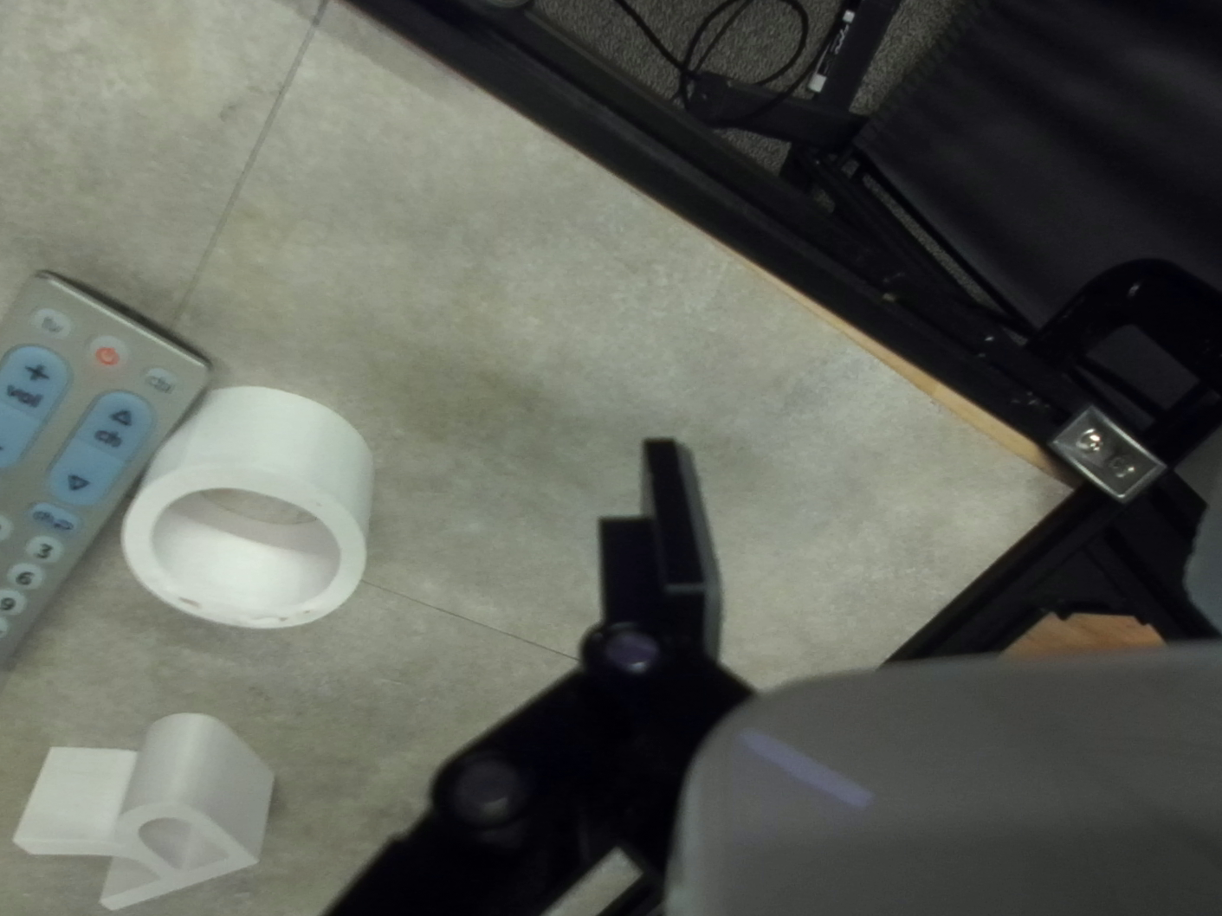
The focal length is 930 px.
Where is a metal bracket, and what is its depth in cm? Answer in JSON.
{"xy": [1093, 443], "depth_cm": 32.1}
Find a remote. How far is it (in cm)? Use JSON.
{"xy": [82, 388], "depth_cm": 24.8}
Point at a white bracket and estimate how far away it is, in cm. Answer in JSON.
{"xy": [163, 807], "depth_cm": 32.5}
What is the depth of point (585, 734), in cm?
10.2
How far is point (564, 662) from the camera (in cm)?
36.3
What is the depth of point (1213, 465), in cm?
30.7
